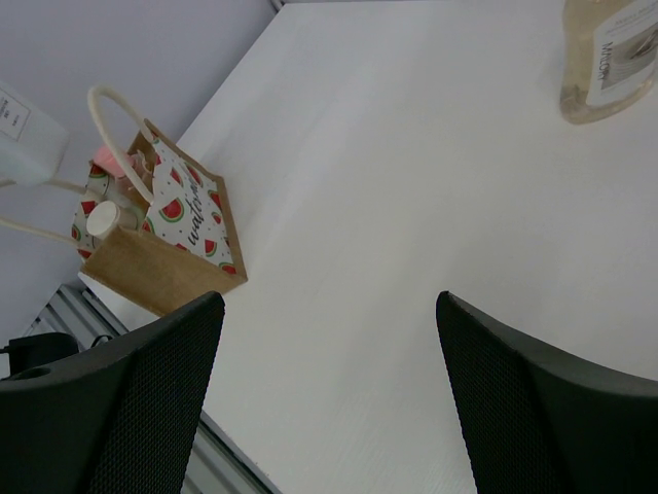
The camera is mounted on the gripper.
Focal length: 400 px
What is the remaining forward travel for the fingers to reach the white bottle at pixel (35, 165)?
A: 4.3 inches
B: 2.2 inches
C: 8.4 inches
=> C
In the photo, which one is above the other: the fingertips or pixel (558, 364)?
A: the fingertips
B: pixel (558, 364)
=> A
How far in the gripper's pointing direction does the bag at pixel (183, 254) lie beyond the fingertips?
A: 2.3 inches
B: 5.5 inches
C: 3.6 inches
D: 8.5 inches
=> D
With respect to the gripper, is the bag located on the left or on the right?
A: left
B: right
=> A
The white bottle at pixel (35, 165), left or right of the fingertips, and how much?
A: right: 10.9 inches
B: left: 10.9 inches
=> B
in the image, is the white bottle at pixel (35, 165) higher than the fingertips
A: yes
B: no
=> A
